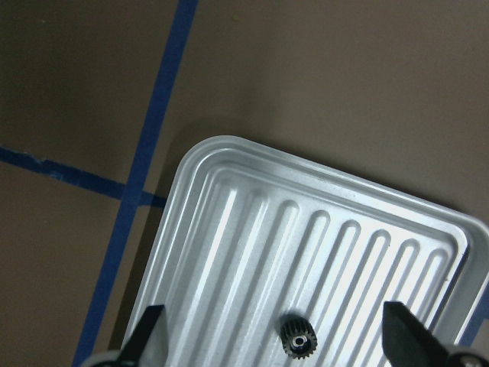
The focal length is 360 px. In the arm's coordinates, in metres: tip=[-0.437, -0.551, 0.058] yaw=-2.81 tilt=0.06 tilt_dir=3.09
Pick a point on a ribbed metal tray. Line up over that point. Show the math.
Ribbed metal tray: pixel (270, 233)
Spot straight below the gripper: (260, 265)
Offset right in the picture ≈ 0.007 m
Offset up in the picture ≈ 0.020 m
Picture right, in the arm's axes = (cos(yaw), sin(yaw)) = (cos(-2.81), sin(-2.81)) = (-0.946, -0.326)
Picture up, in the arm's axes = (-sin(yaw), cos(yaw)) = (0.326, -0.946)
Move = offset right × picture right + offset up × picture up = 0.007 × (-0.946, -0.326) + 0.020 × (0.326, -0.946) = (0.000, -0.021) m
New position = tip + move = (-0.437, -0.551) + (0.000, -0.021) = (-0.437, -0.572) m
Distance to move = √(0.000² + (-0.021)²) = 0.021 m
Lined up to begin with (within 0.02 m)? 0.021 ≥ 0.02, so no
